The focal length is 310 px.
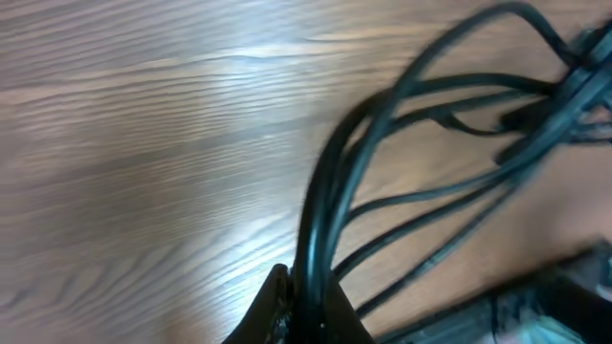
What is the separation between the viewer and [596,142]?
1.460 ft

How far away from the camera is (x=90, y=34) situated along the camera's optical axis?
0.244 m

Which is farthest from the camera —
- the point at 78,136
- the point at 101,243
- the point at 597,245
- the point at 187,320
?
the point at 597,245

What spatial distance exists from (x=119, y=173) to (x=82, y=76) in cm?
8.3

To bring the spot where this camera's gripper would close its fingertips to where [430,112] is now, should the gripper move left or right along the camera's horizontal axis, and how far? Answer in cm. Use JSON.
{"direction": "right", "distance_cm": 13.6}

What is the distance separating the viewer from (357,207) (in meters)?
0.354

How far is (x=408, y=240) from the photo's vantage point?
1.262 ft

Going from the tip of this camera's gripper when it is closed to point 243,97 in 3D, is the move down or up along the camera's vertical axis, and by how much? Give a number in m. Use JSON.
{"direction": "up", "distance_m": 0.103}

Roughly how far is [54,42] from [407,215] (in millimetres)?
380

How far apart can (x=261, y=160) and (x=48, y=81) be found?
0.596 feet

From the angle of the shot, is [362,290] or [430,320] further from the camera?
[430,320]

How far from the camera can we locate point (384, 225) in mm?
370

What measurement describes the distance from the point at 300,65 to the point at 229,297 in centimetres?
25.0

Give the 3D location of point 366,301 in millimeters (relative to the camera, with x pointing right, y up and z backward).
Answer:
(74, -160, -386)

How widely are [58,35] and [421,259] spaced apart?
43.3 cm

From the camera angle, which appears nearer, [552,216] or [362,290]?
[362,290]

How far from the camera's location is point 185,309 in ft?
1.038

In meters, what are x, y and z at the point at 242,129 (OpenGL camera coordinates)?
(-0.061, 0.041, -0.295)

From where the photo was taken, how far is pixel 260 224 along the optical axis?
321mm

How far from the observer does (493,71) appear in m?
0.369

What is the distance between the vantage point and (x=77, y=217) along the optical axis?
269mm

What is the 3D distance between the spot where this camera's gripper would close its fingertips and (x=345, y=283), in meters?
0.295

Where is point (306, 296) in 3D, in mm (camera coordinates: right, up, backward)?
(0, -30, -76)

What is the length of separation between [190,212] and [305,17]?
0.703 feet

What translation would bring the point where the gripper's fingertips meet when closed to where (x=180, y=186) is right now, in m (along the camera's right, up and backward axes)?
(-0.117, 0.021, -0.194)

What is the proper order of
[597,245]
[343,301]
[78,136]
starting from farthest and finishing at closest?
[597,245] → [78,136] → [343,301]

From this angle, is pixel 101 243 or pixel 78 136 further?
pixel 101 243
